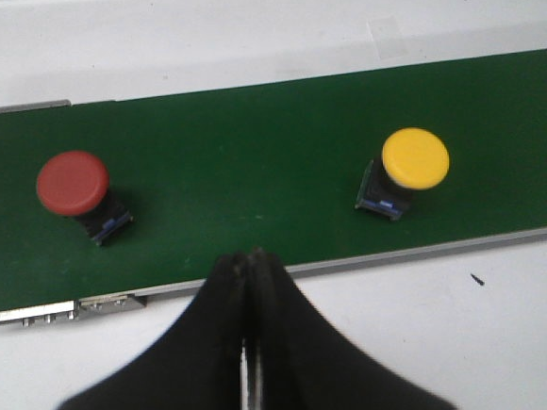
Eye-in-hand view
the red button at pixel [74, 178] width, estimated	4 centimetres
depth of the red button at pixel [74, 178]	27 centimetres
